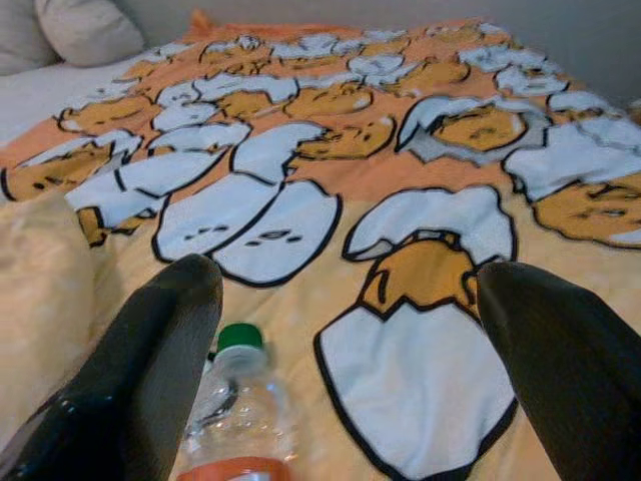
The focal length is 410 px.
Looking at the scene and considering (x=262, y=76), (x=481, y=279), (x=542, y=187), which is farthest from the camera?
(x=262, y=76)

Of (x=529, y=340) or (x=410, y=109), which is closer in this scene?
(x=529, y=340)

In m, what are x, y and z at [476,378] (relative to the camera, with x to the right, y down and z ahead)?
(0.085, 0.077, 0.224)

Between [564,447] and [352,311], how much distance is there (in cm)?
19.5

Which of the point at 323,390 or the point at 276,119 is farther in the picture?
the point at 276,119

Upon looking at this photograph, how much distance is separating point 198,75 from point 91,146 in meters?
0.304

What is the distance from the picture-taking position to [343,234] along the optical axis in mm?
327

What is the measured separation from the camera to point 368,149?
1.473ft

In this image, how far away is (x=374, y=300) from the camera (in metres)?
0.271

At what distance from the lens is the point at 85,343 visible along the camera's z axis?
0.242m

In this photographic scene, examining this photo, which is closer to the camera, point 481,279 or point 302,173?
point 481,279

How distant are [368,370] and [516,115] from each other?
399mm

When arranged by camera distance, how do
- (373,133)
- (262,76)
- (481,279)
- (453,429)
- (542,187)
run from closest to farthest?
1. (481,279)
2. (453,429)
3. (542,187)
4. (373,133)
5. (262,76)

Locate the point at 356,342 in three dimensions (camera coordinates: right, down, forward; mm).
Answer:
(21, 62, 247)

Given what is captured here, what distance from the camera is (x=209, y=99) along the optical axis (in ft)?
2.139

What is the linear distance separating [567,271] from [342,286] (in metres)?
0.156

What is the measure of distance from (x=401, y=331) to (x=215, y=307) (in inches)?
6.80

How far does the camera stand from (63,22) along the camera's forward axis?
903 millimetres

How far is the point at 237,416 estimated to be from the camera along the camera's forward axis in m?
0.211

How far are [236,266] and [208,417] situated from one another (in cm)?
12.0

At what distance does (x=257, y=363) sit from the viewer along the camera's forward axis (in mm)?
238

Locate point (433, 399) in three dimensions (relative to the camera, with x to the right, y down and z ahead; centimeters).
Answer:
(6.0, 8.5, 21.8)

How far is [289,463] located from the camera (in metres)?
0.194
